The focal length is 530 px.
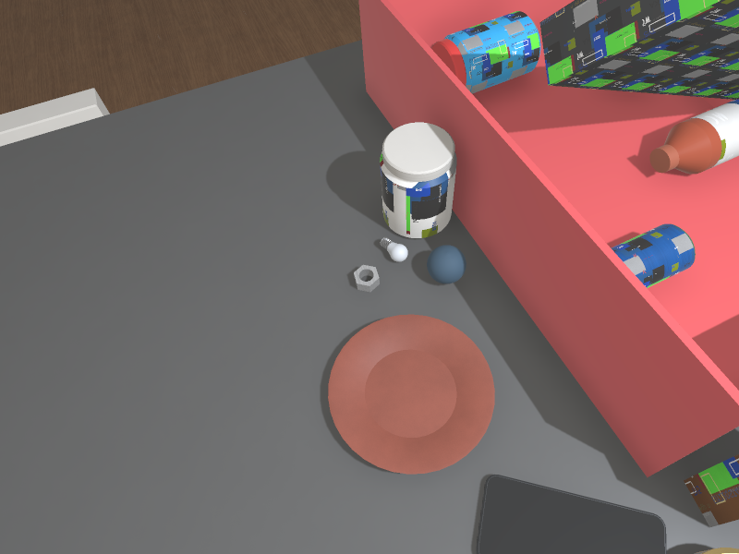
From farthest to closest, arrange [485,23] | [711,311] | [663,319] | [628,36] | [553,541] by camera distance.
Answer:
1. [485,23]
2. [711,311]
3. [553,541]
4. [628,36]
5. [663,319]

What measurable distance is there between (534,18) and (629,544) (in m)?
0.71

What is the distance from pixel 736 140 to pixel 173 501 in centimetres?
71.4

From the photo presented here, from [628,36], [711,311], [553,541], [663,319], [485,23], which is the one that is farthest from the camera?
[485,23]

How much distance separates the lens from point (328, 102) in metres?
0.77

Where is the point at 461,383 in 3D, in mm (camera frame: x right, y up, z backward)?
(91, -105, -524)

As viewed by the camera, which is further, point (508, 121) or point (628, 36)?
point (508, 121)

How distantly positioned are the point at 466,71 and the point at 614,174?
0.23 metres

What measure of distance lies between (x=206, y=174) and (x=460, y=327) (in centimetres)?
39.5

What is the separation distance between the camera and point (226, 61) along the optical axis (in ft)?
6.54

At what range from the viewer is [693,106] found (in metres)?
0.71

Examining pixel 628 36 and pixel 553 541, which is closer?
pixel 628 36

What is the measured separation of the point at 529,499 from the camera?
1.516 ft

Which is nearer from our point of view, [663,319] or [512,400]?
[663,319]

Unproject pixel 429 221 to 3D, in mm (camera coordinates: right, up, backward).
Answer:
(67, 63, -597)

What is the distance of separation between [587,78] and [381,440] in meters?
0.38

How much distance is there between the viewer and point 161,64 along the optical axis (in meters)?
2.01

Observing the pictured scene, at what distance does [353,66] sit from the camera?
810mm

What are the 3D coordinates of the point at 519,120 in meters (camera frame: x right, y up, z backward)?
(0.204, 0.213, -0.721)

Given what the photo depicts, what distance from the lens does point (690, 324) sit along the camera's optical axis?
54.6 cm

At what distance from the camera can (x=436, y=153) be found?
54.7 cm

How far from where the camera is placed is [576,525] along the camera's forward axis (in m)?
0.45

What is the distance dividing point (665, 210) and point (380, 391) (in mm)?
402
